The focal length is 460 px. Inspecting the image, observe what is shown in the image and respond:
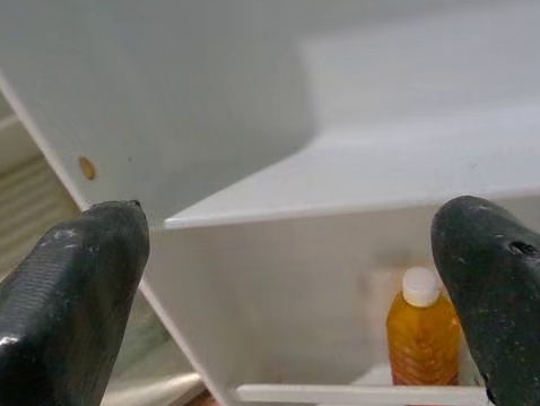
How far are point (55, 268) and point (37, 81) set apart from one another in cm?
21.9

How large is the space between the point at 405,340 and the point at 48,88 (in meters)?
0.35

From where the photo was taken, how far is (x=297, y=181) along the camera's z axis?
30.5 centimetres

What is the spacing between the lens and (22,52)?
23.9 centimetres

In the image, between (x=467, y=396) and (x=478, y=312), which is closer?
(x=478, y=312)

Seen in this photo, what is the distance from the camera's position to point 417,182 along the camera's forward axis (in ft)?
0.90

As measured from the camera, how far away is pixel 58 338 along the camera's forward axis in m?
0.06

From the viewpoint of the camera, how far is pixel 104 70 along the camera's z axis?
0.958 ft

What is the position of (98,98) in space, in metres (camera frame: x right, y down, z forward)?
(-0.110, -0.067, 0.290)

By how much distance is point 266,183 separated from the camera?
12.30 inches

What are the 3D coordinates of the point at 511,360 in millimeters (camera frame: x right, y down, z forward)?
(39, 26, 74)

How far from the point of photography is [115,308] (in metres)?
0.08

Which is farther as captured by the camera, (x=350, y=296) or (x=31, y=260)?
(x=350, y=296)

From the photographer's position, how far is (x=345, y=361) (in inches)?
19.91

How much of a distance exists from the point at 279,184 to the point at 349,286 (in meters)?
0.17

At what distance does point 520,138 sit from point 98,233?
10.54 inches

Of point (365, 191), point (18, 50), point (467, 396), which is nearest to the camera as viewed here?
point (18, 50)
